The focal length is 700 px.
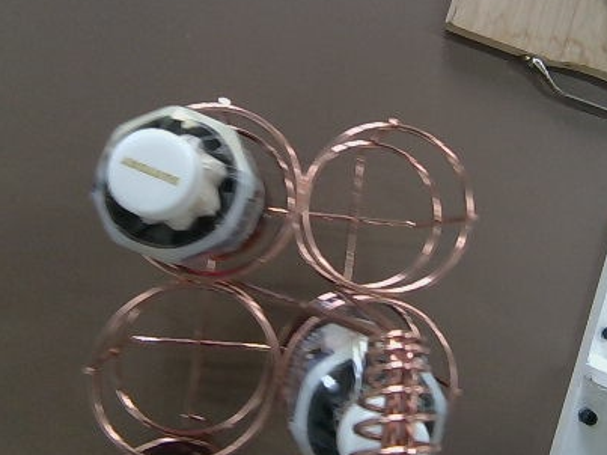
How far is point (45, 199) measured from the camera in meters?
0.47

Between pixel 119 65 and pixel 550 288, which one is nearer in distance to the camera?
pixel 119 65

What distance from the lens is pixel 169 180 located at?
0.948 ft

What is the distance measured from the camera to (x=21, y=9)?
0.46 meters

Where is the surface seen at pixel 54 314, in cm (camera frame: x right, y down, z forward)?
(-16.2, 5.6, 46.9)

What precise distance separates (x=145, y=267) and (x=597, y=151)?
1.079 feet

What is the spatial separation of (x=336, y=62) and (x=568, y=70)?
168mm

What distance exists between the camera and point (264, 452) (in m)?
0.48

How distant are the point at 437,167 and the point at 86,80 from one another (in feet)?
0.81

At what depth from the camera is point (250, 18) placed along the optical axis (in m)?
0.47

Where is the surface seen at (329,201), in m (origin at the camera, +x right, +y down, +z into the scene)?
(0.018, -0.018, 0.483)

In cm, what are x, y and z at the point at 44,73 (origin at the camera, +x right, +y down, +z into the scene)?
(-17.0, -10.2, 46.4)

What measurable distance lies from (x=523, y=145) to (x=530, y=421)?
0.643 feet

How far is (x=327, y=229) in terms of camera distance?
483mm

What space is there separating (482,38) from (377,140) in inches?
4.04

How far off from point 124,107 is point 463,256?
9.99 inches

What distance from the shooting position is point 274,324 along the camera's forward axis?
482 mm

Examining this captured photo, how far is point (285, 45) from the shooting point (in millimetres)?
476

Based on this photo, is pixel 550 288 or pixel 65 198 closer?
pixel 65 198

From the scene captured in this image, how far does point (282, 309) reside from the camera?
1.583 ft
